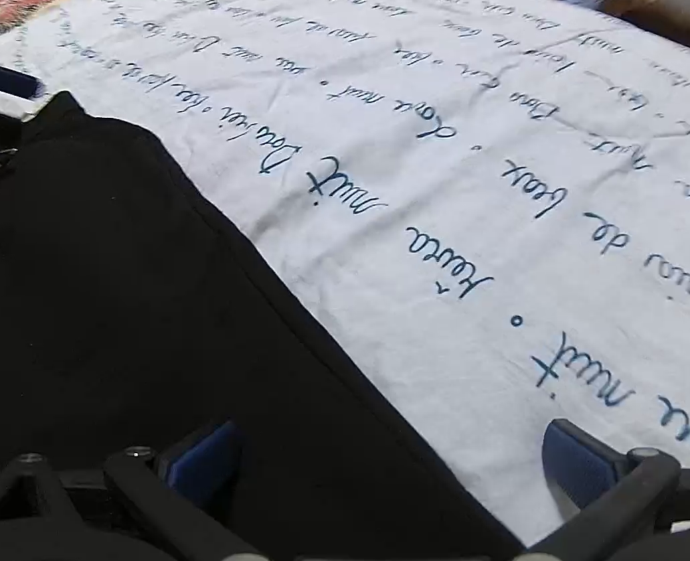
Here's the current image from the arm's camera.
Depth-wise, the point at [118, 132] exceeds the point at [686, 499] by 8 inches.
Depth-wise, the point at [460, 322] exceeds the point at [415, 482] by 2 inches.
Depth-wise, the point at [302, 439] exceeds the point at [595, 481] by 2 inches.
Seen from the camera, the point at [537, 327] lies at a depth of 7 inches.
